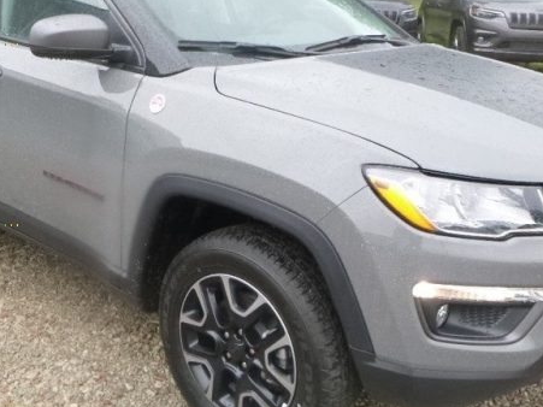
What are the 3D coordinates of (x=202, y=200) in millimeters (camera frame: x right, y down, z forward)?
(-232, -11, 2434)

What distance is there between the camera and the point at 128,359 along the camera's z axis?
10.2 feet

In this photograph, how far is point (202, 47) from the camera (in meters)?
2.67

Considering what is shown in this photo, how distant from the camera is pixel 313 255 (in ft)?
7.07

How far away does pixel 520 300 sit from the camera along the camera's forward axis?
2.05 meters

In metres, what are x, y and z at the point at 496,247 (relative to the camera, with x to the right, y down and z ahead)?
(0.61, 0.12, 2.01)

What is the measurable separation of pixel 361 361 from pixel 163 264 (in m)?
0.92

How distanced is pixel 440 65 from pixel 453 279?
115 cm

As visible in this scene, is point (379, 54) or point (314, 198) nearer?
point (314, 198)

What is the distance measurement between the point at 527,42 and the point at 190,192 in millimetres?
8716

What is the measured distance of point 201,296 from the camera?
2487 millimetres

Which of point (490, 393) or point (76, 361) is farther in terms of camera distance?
point (76, 361)

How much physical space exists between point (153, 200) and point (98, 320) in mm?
1136

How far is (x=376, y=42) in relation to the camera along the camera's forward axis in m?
3.16

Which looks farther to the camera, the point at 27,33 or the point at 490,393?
the point at 27,33

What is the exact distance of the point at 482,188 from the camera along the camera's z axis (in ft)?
6.68

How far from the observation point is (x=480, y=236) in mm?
2011

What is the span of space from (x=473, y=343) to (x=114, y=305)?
1.98 meters

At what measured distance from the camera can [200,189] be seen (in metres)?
2.34

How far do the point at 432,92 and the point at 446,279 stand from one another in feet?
2.40

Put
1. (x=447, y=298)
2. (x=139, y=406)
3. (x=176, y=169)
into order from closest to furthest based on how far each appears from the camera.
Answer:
(x=447, y=298)
(x=176, y=169)
(x=139, y=406)

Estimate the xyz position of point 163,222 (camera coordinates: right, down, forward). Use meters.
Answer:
(-0.39, 0.07, 2.59)

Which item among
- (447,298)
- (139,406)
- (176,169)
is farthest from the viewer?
(139,406)
